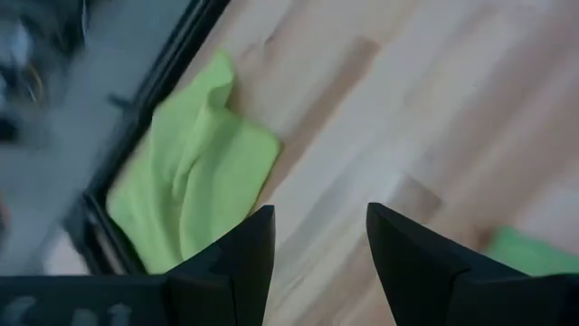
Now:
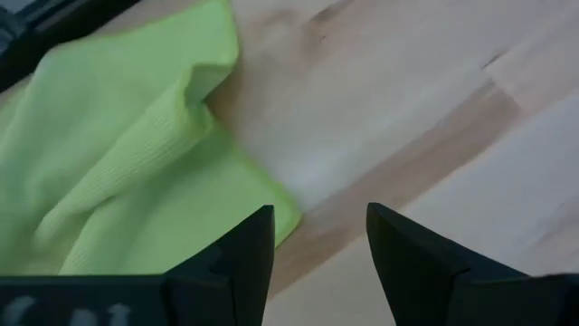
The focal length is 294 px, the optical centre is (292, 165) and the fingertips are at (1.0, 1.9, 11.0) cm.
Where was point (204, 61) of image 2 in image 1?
[219, 85]
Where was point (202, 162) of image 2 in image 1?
[230, 134]
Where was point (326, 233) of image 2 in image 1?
[294, 147]
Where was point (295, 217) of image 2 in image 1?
[279, 145]
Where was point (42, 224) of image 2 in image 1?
[173, 185]
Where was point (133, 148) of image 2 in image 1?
[194, 135]
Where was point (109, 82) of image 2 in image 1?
[181, 114]
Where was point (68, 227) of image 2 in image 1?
[182, 184]
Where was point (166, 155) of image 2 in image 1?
[206, 137]
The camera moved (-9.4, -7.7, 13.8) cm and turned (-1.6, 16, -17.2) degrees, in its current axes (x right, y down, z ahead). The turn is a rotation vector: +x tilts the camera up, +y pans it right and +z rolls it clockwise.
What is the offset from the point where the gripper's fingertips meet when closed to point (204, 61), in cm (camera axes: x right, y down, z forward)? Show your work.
In image 1: (219, 85)
Lens distortion: small
Without the rotation = (219, 85) rotated by (1.6, -16, 17.2) degrees = (156, 34)
Disparity in x = 156 − 204 = -48 px
Pixels from centre = 156 − 292 = -136 px
Depth = (focal length × move right − pixels from centre × move ahead) / disparity = (294 × (-9.4) − (-136) × 13.8) / (-48) = (-2763.6 − (-1876.8)) / (-48) = -886.8 / (-48) = 18.5 cm
Right of the camera = (x − centre x) × depth / focal length = (204 − 292) × 18.5 / 294 = -5.5 cm
Down from the camera = (y − centre y) × depth / focal length = (61 − 165) × 18.5 / 294 = -6.5 cm
From the fingertips = (right, down, depth) − fingertips = (-5.5, -6.5, 18.5) − (1.0, 1.9, 11.0) = (-6.5, -8.4, 7.5) cm
Between the fingers? no
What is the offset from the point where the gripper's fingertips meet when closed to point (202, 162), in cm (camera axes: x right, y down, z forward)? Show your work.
In image 1: (230, 134)
Lens distortion: small
Without the rotation = (230, 134) rotated by (1.6, -16, 17.2) degrees = (152, 90)
Disparity in y = 90 − 162 = -72 px
Pixels from centre = 90 − 165 = -75 px
Depth = (focal length × move down − pixels from centre × move ahead) / disparity = (294 × (-7.7) − (-75) × 13.8) / (-72) = (-2263.8 − (-1035)) / (-72) = -1228.8 / (-72) = 17.1 cm
Right of the camera = (x − centre x) × depth / focal length = (202 − 292) × 17.1 / 294 = -5.2 cm
Down from the camera = (y − centre y) × depth / focal length = (162 − 165) × 17.1 / 294 = -0.2 cm
From the fingertips = (right, down, depth) − fingertips = (-5.2, -0.2, 17.1) − (1.0, 1.9, 11.0) = (-6.2, -2.1, 6.1) cm
Between the fingers? no
